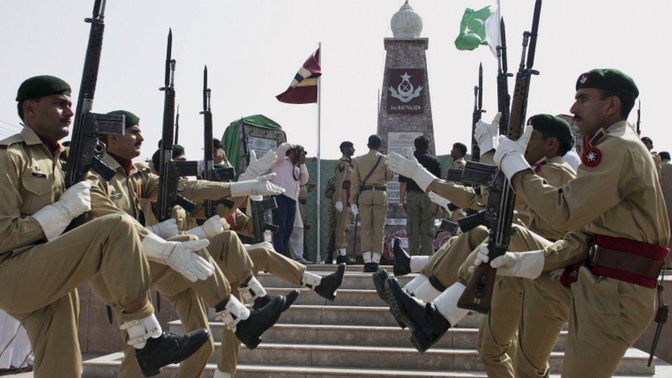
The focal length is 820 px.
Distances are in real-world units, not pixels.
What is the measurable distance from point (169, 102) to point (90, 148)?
2316 millimetres

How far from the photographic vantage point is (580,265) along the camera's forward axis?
450 cm

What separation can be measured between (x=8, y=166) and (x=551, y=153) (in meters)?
3.47

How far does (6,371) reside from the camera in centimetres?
884

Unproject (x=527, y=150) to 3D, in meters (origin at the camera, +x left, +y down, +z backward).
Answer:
(-1.31, -0.26, -5.57)

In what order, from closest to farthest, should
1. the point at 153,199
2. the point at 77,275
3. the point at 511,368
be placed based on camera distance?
the point at 77,275 → the point at 511,368 → the point at 153,199

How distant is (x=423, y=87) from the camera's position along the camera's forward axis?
1550cm

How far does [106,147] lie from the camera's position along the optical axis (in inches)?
257

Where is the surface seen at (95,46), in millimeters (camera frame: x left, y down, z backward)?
(1627, -964, -5523)

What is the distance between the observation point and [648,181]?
13.7 ft

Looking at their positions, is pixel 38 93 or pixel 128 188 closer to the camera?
pixel 38 93

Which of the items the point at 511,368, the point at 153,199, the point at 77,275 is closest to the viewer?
the point at 77,275

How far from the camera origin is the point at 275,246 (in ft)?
41.2

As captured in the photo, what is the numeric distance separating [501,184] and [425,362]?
339 centimetres

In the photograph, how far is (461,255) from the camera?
5805mm

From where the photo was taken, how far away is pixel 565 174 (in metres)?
5.26

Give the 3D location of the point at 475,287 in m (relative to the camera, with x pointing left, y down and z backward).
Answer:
(-0.80, 0.56, -4.67)

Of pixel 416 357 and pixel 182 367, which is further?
pixel 416 357

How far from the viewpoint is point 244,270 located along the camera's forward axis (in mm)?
7219

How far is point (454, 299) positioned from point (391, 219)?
33.9 ft

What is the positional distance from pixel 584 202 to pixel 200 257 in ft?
8.57

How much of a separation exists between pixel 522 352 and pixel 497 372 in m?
0.54

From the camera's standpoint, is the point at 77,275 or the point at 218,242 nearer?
the point at 77,275
